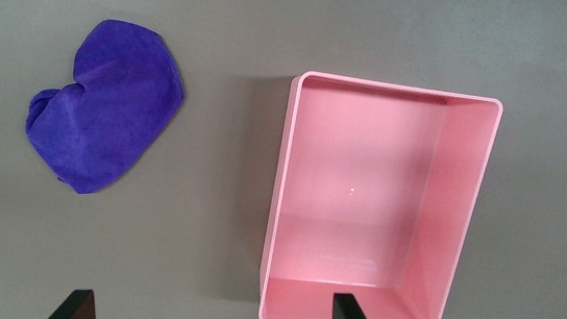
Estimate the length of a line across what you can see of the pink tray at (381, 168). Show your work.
Physical span ~ 24.3 cm
Opposite edges: (274, 193), (467, 226)
Span in pixels = sqrt((467 - 274)**2 + (226 - 193)**2) = 196 px
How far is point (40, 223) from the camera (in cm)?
57.3
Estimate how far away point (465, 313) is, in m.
0.642
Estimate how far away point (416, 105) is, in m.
0.555
